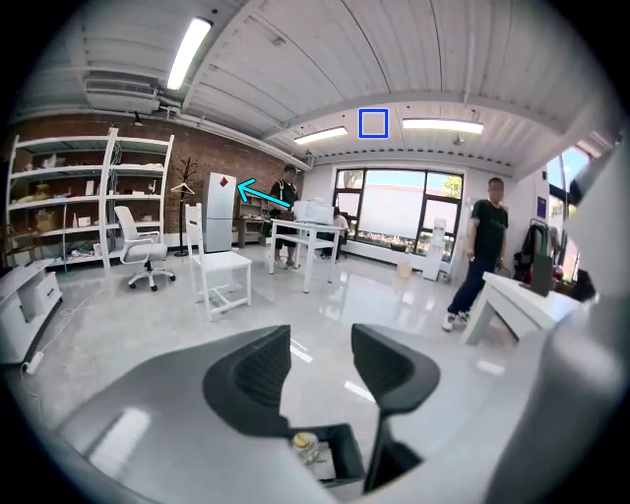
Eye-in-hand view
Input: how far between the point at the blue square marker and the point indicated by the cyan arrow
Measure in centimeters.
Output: 317 centimetres.
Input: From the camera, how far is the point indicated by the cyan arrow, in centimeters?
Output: 309 centimetres.
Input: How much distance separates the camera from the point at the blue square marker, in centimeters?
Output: 222 centimetres.
